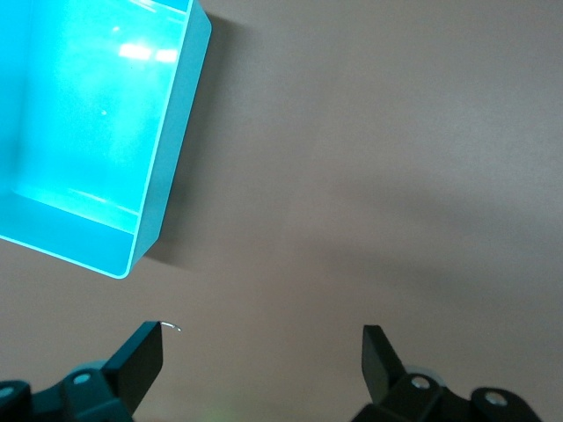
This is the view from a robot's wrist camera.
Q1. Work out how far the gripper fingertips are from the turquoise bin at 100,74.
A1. 430 millimetres

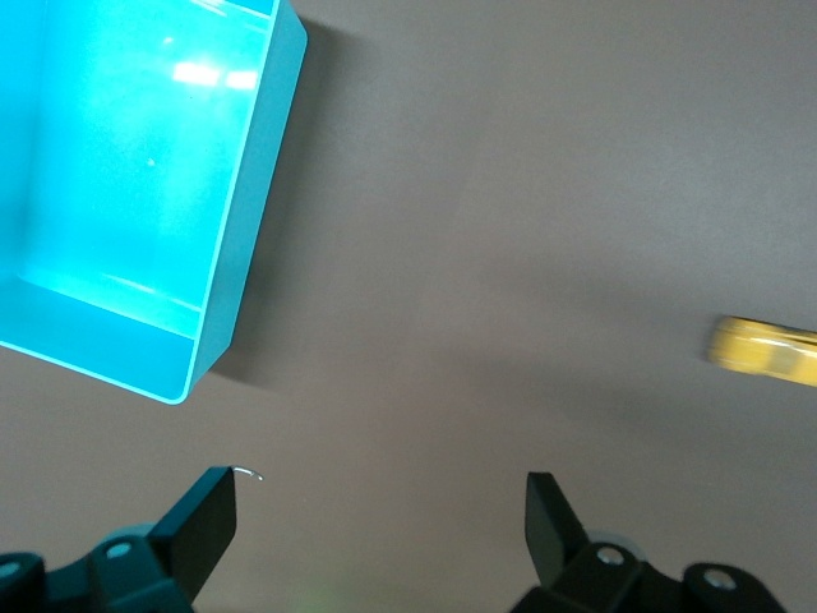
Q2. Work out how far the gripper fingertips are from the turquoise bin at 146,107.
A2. 429 millimetres

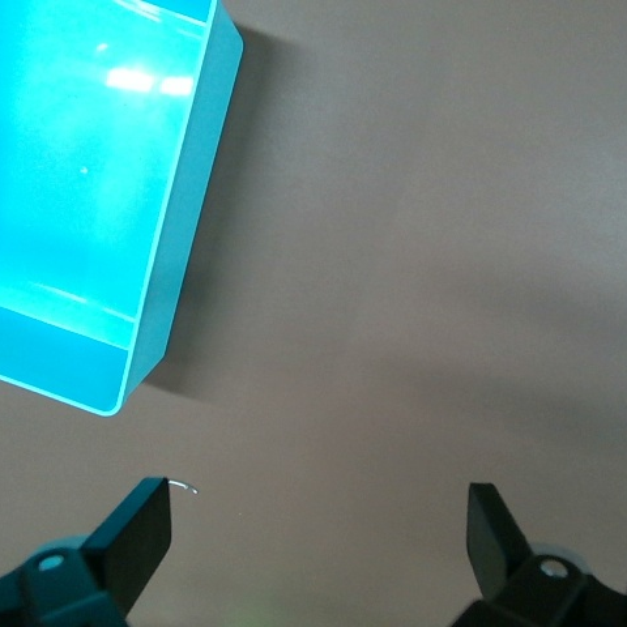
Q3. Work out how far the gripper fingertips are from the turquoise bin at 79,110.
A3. 431 millimetres

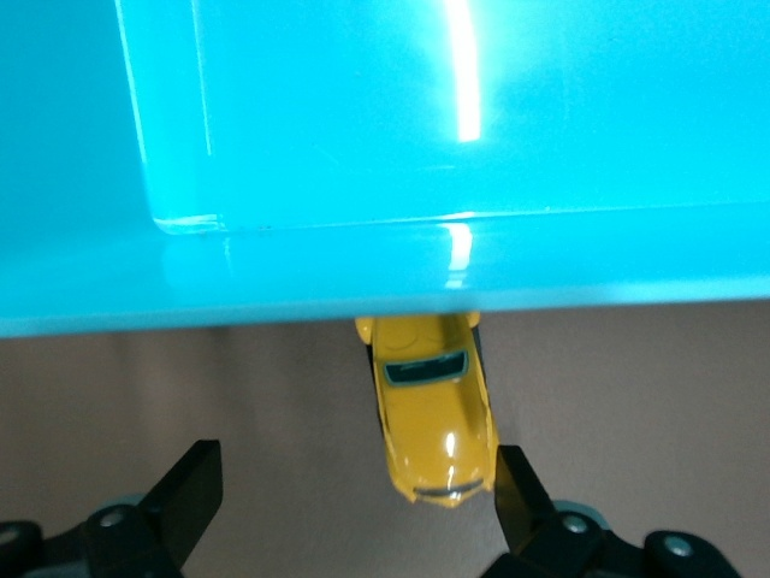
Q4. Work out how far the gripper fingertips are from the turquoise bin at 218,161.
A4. 130 millimetres

